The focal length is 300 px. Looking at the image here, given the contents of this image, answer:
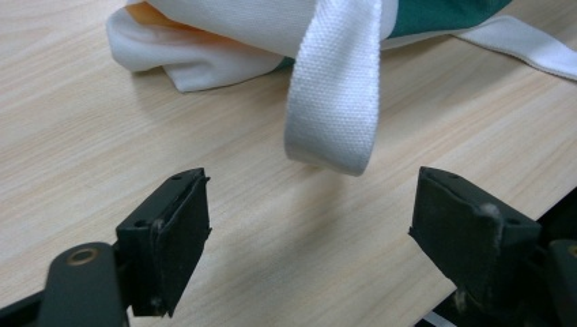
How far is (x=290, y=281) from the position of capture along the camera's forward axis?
11.8 centimetres

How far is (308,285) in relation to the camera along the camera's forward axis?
0.117 m

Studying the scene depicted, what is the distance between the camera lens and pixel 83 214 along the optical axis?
13.1 centimetres

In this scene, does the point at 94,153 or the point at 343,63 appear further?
the point at 94,153

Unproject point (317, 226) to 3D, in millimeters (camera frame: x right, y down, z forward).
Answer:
(13, 27, 128)

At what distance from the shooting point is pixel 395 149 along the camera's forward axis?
0.474 feet

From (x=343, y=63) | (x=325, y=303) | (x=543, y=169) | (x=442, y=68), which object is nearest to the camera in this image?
(x=343, y=63)

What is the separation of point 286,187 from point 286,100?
50 mm

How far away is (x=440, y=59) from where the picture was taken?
17.1cm

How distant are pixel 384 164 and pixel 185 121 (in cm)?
10.2

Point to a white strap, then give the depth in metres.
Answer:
(336, 87), 0.071 metres

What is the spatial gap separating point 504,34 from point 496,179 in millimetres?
98

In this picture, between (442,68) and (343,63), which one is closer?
(343,63)

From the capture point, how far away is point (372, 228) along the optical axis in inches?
5.00

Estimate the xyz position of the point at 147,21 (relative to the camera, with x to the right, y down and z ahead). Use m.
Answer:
(-0.074, -0.075, 0.153)

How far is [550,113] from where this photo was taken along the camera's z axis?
0.153 metres

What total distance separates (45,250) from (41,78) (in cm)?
10.3

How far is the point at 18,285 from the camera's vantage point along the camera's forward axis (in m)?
0.117
